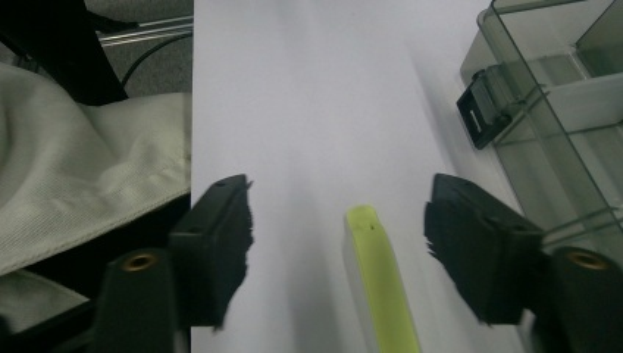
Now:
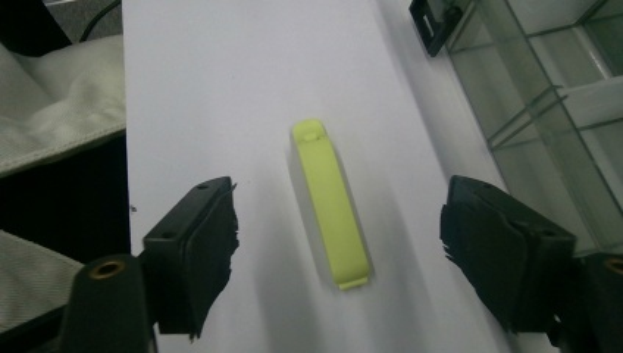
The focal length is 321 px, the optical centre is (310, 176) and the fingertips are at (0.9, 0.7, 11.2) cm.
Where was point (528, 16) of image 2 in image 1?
[573, 120]
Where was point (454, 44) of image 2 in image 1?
[501, 142]
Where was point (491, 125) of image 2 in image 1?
[540, 223]
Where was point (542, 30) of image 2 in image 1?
[585, 128]
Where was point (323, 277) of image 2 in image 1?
out of view
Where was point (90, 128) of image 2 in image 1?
[151, 190]
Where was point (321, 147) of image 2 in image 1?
[375, 236]
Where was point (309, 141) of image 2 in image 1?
[363, 229]
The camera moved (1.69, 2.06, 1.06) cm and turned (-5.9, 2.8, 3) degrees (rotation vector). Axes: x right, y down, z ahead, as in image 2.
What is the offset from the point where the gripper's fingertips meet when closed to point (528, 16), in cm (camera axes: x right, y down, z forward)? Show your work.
Same point in image 1: (573, 120)
Lens distortion: small
Without the rotation = (573, 120) rotated by (5.9, -2.8, -3) degrees = (550, 75)
Disparity in y = 75 - 16 = 59 px
Pixels from centre = 75 - 176 = -101 px
Depth = (focal length · move down - pixels from centre · move ahead) / disparity = (321 · 2.06 - (-101) · 1.06) / 59 = (661.26 - (-107.06)) / 59 = 768.32 / 59 = 13.0 cm
Right of the camera = (x - centre x) · depth / focal length = (528 - 310) · 13.0 / 321 = 8.8 cm
Down from the camera = (y - centre y) · depth / focal length = (16 - 176) · 13.0 / 321 = -6.5 cm
From the fingertips = (right, down, depth) - fingertips = (8.8, -6.5, 13.0) - (0.9, 0.7, 11.2) = (7.9, -7.2, 1.8) cm
Between the fingers? no
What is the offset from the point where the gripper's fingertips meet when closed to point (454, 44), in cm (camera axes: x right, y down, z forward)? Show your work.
Same point in image 1: (501, 142)
Lens distortion: small
Without the rotation = (501, 142) rotated by (5.9, -2.8, -3) degrees = (481, 100)
Disparity in y = 100 - 44 = 56 px
Pixels from centre = 100 - 176 = -76 px
Depth = (focal length · move down - pixels from centre · move ahead) / disparity = (321 · 2.06 - (-76) · 1.06) / 56 = (661.26 - (-80.56)) / 56 = 741.82 / 56 = 13.2 cm
Right of the camera = (x - centre x) · depth / focal length = (454 - 310) · 13.2 / 321 = 5.9 cm
Down from the camera = (y - centre y) · depth / focal length = (44 - 176) · 13.2 / 321 = -5.4 cm
From the fingertips = (right, down, depth) - fingertips = (5.9, -5.4, 13.2) - (0.9, 0.7, 11.2) = (5.0, -6.1, 2.0) cm
Between the fingers? no
